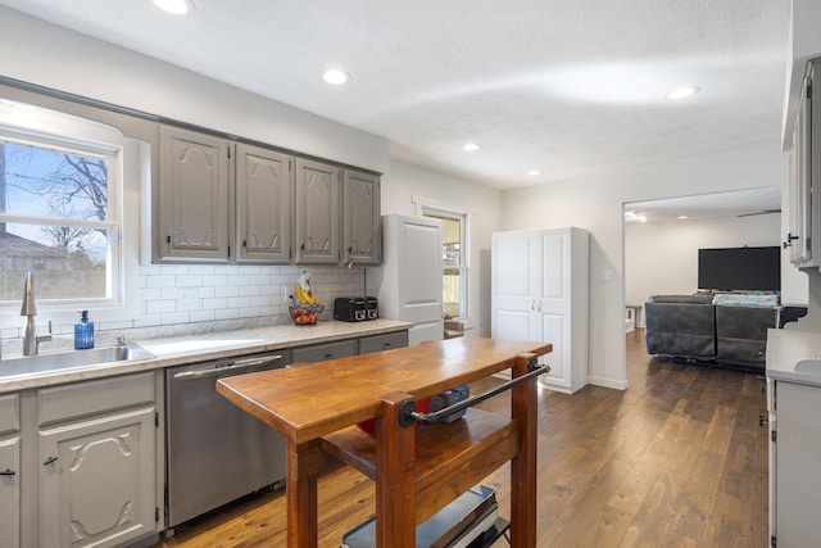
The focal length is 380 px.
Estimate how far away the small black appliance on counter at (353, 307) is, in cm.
325.2
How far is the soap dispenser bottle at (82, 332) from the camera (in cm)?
209.0
